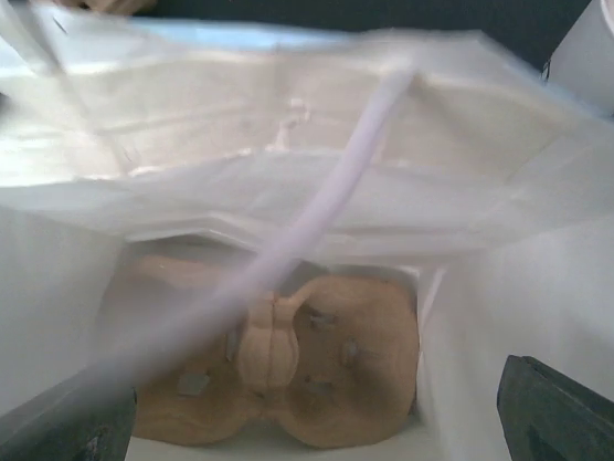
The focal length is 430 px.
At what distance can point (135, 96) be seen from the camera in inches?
3.67

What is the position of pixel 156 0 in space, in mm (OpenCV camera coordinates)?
(-134, -204, 378)

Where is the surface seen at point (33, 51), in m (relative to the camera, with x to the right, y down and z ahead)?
(-0.056, -0.037, 0.087)

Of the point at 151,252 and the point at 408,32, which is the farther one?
the point at 408,32

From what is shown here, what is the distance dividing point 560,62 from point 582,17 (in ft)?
0.11

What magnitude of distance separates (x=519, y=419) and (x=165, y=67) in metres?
0.10

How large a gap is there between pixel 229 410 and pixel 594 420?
0.22 meters

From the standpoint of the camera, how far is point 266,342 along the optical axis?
0.845 feet

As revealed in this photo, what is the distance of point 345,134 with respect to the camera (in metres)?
0.10

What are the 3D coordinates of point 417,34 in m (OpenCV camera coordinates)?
(0.097, -0.170, 0.374)

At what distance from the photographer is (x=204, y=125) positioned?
10.1 cm

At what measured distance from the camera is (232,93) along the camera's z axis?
9.2cm

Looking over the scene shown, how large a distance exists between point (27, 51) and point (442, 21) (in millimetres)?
369

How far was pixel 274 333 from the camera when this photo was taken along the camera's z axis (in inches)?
10.16

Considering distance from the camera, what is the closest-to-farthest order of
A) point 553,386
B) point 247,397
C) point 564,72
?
point 553,386 < point 247,397 < point 564,72

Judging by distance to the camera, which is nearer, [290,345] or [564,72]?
[290,345]

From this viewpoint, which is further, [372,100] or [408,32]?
[408,32]

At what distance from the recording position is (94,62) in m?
0.09

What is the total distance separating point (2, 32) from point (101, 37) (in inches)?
0.77

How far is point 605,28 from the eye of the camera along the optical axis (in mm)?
261

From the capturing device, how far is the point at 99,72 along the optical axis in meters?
0.09

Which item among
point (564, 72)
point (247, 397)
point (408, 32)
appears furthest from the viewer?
point (408, 32)

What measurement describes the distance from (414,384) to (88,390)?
23.0 cm
